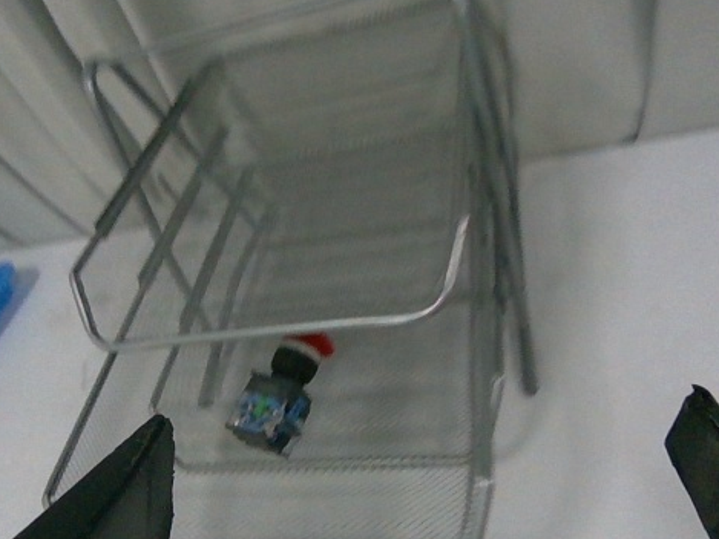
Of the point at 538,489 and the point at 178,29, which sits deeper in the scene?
point at 178,29
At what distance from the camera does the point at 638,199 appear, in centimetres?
56.4
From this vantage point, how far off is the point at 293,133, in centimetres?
59.0
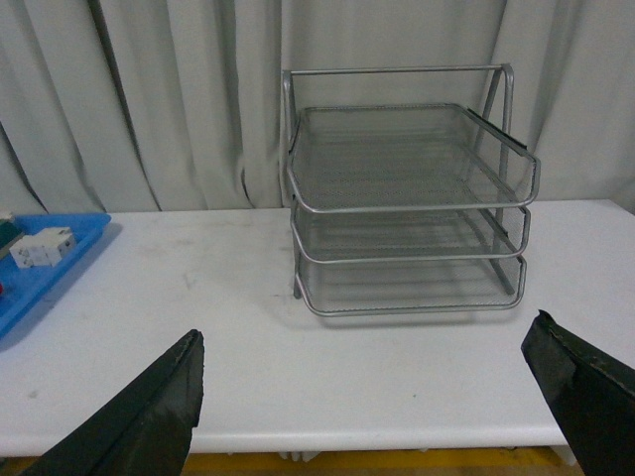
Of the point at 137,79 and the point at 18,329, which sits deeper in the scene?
point at 137,79
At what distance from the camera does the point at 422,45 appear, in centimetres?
60.9
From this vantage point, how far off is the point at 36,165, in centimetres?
69.6
